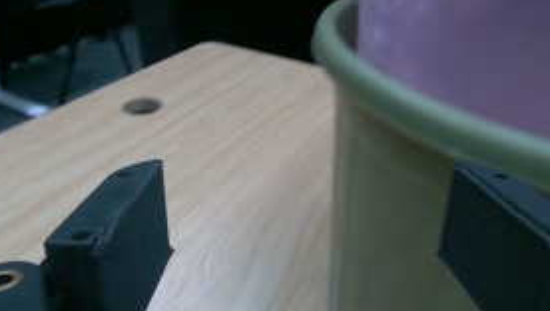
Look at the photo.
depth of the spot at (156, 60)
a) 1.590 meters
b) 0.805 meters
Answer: a) 1.590 meters
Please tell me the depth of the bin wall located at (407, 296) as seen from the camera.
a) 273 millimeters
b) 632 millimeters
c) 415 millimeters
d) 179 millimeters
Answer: d) 179 millimeters
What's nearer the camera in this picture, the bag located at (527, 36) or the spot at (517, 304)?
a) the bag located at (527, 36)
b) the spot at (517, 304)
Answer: b) the spot at (517, 304)
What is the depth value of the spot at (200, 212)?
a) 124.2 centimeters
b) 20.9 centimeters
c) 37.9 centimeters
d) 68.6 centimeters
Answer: c) 37.9 centimeters
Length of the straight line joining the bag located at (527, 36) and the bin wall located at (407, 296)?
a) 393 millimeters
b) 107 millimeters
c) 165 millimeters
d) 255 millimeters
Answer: b) 107 millimeters
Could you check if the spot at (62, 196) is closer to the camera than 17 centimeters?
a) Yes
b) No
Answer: b) No
